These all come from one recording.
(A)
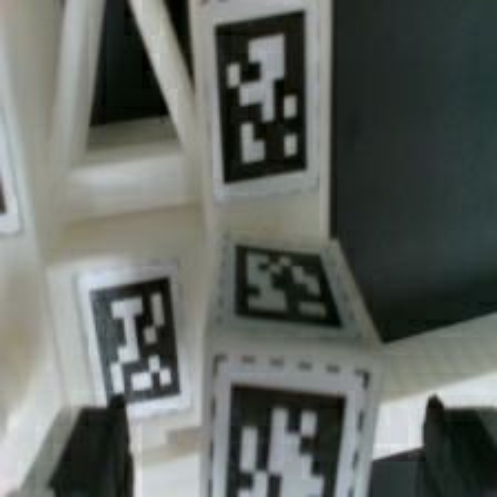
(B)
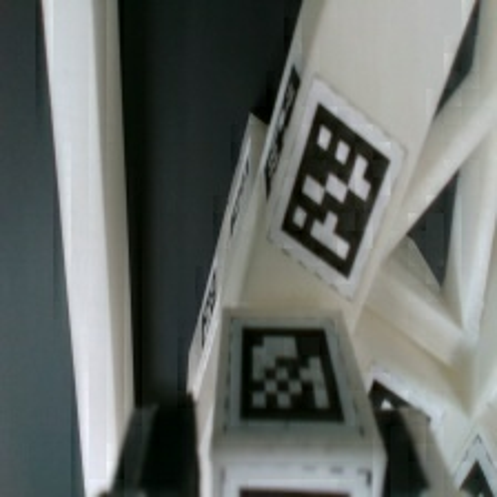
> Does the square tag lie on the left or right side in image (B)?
right
